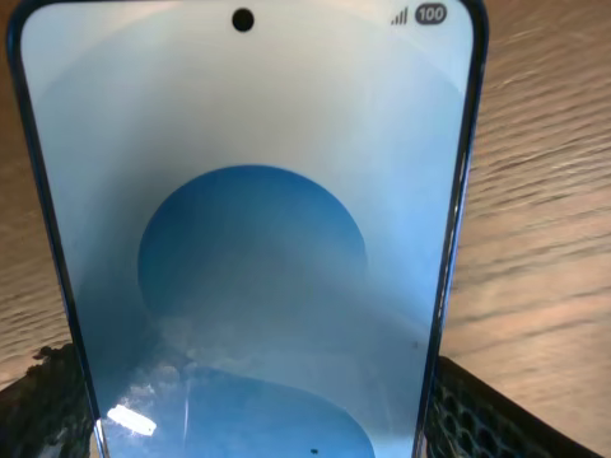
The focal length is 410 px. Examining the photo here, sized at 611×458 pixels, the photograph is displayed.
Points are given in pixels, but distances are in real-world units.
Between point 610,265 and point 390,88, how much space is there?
0.079m

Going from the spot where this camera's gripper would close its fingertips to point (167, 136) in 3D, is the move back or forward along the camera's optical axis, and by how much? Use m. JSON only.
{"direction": "back", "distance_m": 0.019}

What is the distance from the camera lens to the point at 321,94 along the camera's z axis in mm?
76

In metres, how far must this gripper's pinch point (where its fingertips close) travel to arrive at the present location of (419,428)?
0.039

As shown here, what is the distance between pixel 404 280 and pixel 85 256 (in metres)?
0.066

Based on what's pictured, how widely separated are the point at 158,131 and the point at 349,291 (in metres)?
0.050

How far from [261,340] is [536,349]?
3.10 inches

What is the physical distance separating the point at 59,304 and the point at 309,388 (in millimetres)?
67

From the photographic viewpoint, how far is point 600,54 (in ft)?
0.299

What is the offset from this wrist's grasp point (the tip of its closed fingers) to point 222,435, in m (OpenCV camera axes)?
(-0.009, 0.015, 0.001)

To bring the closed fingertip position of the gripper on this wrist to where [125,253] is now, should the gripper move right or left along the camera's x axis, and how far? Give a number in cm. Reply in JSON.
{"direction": "left", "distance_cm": 2.7}

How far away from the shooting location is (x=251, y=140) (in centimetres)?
7.8

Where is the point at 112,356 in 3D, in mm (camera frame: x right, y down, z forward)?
(-42, 28, 86)

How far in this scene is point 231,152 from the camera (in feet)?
0.255

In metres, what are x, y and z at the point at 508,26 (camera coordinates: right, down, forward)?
(0.041, -0.041, 0.087)

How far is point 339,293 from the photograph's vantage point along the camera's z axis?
0.291ft

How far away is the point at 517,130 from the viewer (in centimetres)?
9.5

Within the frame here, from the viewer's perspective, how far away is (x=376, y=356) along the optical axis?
9.4 cm

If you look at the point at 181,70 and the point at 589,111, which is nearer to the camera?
the point at 181,70

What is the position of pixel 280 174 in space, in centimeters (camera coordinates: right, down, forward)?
(-0.5, -1.0, 8.0)

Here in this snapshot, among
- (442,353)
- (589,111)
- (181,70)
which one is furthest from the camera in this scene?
(442,353)

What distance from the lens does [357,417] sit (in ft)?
0.323

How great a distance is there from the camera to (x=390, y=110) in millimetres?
77

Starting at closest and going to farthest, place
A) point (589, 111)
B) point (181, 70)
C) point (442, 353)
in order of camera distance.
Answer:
1. point (181, 70)
2. point (589, 111)
3. point (442, 353)

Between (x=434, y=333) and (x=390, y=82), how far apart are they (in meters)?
0.055

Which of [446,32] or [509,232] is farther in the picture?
[509,232]
